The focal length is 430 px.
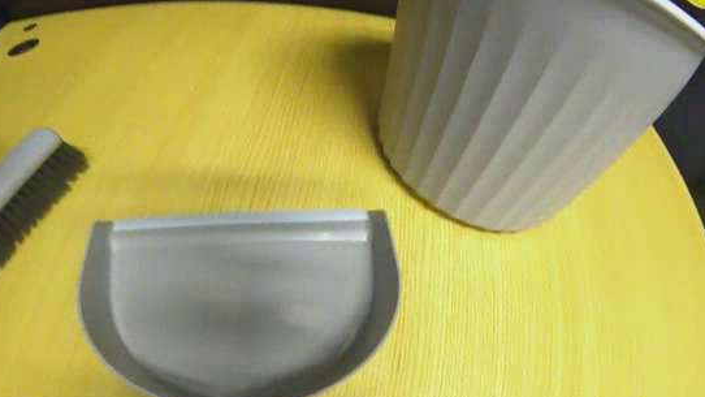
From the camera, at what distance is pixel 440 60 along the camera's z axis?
0.218m

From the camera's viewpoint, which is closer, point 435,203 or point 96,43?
point 435,203

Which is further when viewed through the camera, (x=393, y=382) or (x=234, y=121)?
(x=234, y=121)

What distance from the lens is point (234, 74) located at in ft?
1.282

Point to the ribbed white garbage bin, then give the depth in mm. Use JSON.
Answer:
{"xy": [517, 89], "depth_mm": 196}

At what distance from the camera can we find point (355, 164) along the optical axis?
0.334m

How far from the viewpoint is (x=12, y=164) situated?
21.8 cm

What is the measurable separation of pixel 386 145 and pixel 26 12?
61.5 cm

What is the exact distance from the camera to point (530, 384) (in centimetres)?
24.0

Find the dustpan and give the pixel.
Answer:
[238,303]

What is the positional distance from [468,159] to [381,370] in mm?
154

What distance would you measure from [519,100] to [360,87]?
0.734 ft

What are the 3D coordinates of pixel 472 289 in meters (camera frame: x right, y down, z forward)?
(0.087, 0.067, 0.279)

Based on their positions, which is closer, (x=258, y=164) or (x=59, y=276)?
(x=59, y=276)

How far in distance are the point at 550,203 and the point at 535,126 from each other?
0.273 ft

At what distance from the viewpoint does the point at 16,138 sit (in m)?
0.309

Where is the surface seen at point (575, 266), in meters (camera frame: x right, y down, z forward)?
(0.190, 0.050, 0.309)

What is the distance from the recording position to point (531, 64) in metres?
0.179

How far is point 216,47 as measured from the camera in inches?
16.59
